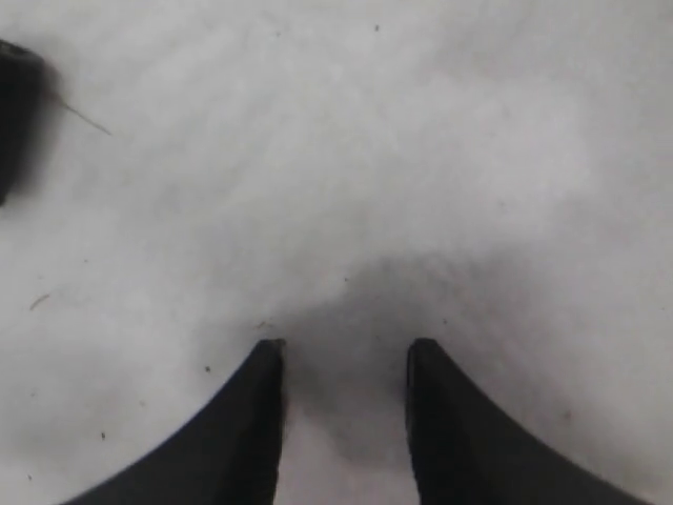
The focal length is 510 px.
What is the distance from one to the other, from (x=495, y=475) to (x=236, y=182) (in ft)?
0.262

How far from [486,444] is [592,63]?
3.09 inches

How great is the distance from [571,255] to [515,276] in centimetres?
1.3

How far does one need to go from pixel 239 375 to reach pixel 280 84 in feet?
0.199

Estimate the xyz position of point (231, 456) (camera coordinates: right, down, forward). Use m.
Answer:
(-0.015, 0.030, 0.069)

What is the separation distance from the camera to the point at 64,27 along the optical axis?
0.362 feet

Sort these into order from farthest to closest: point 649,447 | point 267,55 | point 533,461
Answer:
point 649,447 > point 267,55 > point 533,461

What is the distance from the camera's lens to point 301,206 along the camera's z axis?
0.118 m

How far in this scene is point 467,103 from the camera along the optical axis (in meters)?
0.110

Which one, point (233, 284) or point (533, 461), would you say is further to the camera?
point (233, 284)

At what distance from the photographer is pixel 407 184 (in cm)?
11.5

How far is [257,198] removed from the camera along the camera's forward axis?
0.388 feet

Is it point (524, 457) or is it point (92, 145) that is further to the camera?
point (92, 145)

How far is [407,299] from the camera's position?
12.3 centimetres

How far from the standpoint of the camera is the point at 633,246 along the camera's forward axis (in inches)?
4.58

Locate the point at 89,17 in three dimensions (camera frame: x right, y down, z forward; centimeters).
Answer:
(-5.4, -4.5, 10.9)

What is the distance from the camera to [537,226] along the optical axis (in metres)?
0.116

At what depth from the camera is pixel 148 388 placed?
5.32 inches

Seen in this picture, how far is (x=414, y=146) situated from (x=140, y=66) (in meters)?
0.062

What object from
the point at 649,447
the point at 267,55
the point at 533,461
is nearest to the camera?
the point at 533,461

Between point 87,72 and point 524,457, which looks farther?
point 87,72

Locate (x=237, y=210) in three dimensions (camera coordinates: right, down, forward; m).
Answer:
(-0.025, -0.004, 0.120)

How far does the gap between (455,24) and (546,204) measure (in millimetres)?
44
